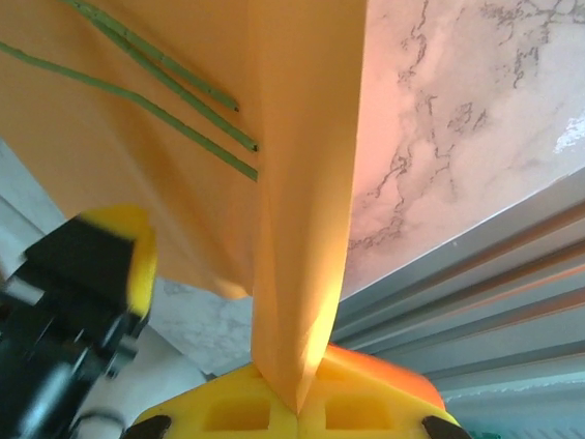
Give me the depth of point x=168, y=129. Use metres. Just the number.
0.272
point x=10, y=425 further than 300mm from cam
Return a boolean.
False
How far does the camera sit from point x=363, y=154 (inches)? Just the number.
7.8
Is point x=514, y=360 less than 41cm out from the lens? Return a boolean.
True
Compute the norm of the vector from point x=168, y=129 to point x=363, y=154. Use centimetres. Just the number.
14.1
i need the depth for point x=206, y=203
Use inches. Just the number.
11.8
